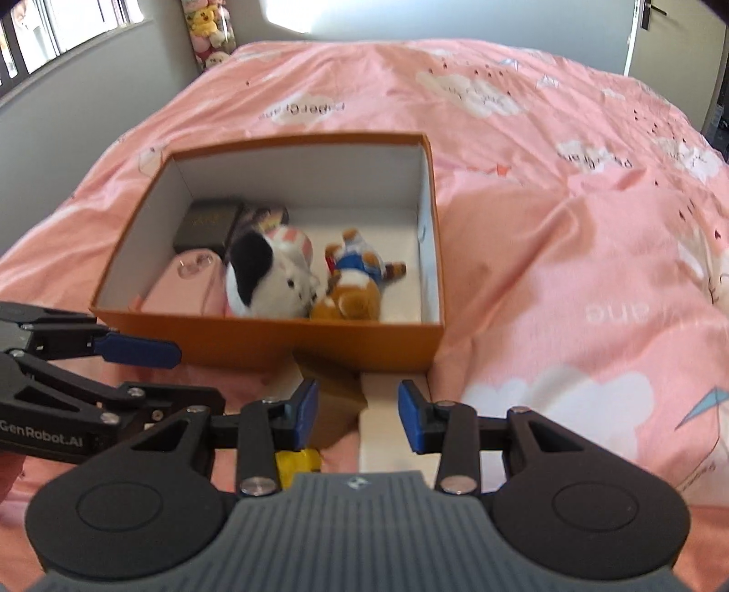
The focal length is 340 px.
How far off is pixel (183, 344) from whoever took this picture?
27.0 centimeters, roughly.
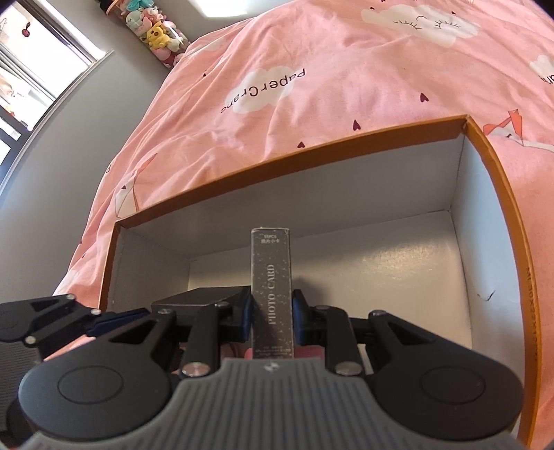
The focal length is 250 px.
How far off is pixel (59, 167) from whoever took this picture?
99.4 centimeters, roughly.
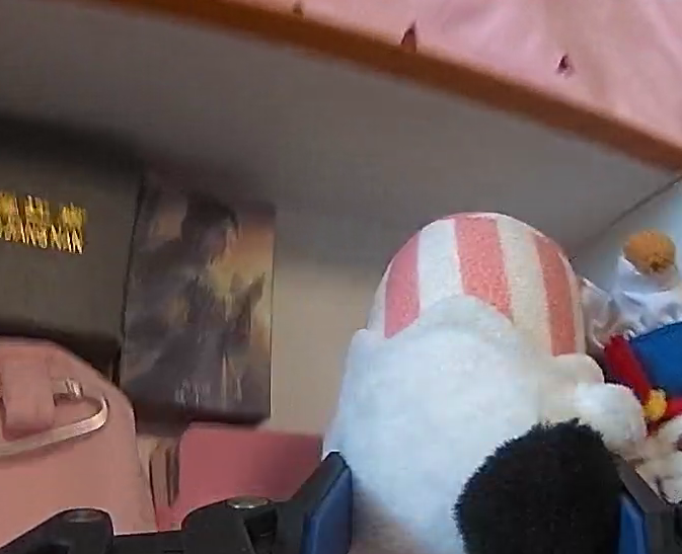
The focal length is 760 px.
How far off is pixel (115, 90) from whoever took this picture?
24.6 centimeters, roughly.
